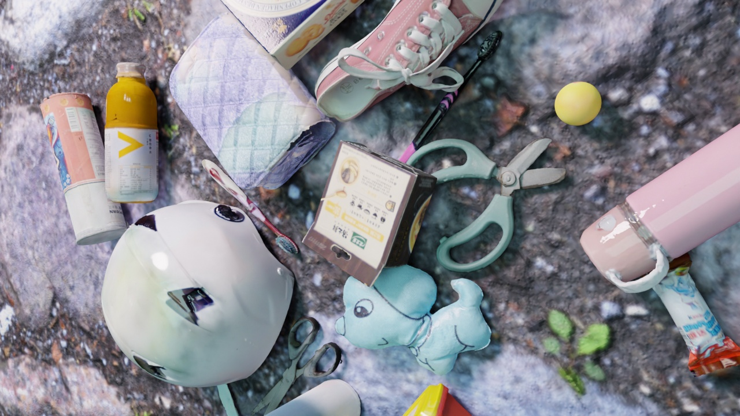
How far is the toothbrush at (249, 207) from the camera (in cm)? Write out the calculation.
Edges: (203, 160), (296, 254)
Physical span parallel to the image plane ≈ 17.0 cm
Span in pixels = sqrt((296 - 203)^2 + (254 - 160)^2) = 132 px
Focal length ≈ 530 px
Depth = focal length * physical span / span in pixels = 530 * 17.0 / 132 = 68.3 cm
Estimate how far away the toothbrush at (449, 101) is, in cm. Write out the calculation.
Edges: (500, 31), (402, 162)
Physical span parallel to the image plane ≈ 17.4 cm
Span in pixels = sqrt((500 - 402)^2 + (162 - 31)^2) = 164 px
Depth = focal length * physical span / span in pixels = 530 * 17.4 / 164 = 56.2 cm
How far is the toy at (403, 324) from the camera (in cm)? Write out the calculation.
Edges: (342, 300), (491, 334)
Physical span parallel to the image plane ≈ 16.5 cm
Span in pixels = sqrt((491 - 342)^2 + (334 - 300)^2) = 153 px
Depth = focal length * physical span / span in pixels = 530 * 16.5 / 153 = 57.2 cm
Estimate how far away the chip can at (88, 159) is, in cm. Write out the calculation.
Edges: (63, 92), (103, 241)
Physical span parallel to the image plane ≈ 22.6 cm
Span in pixels = sqrt((103 - 63)^2 + (241 - 92)^2) = 154 px
Depth = focal length * physical span / span in pixels = 530 * 22.6 / 154 = 77.8 cm
